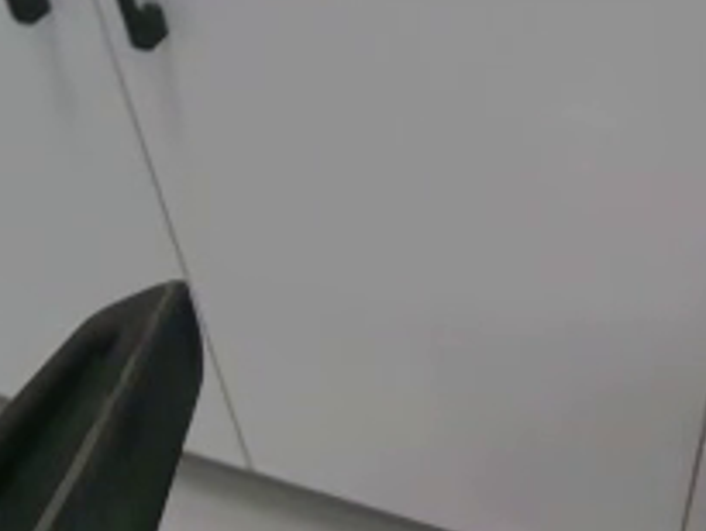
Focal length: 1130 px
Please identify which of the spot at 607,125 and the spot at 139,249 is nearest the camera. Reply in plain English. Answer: The spot at 607,125 is closest.
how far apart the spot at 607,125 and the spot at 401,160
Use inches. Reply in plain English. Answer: They're about 5.4 inches apart.
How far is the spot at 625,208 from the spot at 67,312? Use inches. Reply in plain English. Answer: Roughly 20.0 inches.
